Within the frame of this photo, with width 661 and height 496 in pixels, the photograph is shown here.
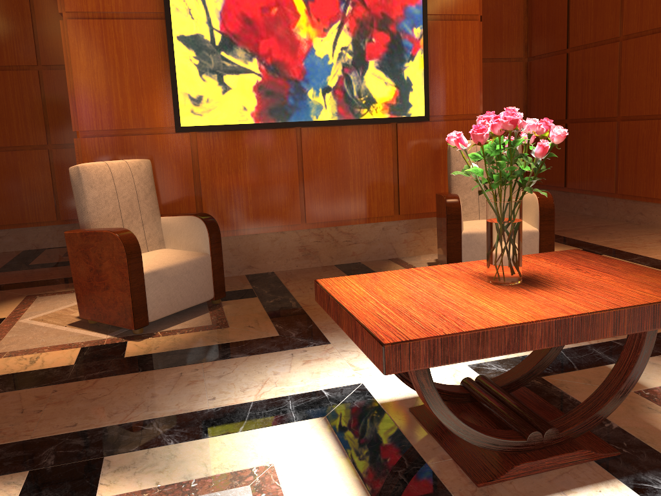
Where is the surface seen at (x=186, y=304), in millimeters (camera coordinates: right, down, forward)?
(-879, 484, 3485)

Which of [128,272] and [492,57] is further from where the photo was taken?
[492,57]

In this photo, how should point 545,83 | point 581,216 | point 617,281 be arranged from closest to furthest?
point 617,281 → point 581,216 → point 545,83

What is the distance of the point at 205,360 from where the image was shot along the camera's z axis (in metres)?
2.82

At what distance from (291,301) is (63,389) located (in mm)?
1514

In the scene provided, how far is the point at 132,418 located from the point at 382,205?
2.88 m

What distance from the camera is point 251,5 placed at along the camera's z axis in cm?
415

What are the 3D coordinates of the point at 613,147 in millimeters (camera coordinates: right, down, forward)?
(2981, -816, 6023)

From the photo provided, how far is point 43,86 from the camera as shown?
5.88 meters

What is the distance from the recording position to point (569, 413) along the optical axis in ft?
6.29

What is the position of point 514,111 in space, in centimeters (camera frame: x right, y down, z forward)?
(57, -35, 176)

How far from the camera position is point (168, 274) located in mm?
3360

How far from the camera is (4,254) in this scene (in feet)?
19.4

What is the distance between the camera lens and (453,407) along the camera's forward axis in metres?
2.14

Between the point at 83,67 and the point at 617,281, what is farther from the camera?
the point at 83,67

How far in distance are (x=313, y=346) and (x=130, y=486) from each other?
126 centimetres

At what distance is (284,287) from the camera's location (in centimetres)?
410

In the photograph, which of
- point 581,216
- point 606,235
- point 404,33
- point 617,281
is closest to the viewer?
point 617,281

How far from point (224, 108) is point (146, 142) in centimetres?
62

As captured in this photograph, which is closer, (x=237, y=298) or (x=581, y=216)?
(x=237, y=298)

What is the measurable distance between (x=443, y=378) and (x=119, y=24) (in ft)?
10.6

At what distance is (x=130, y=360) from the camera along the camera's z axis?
9.41ft

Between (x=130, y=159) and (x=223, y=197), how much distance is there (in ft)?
2.35
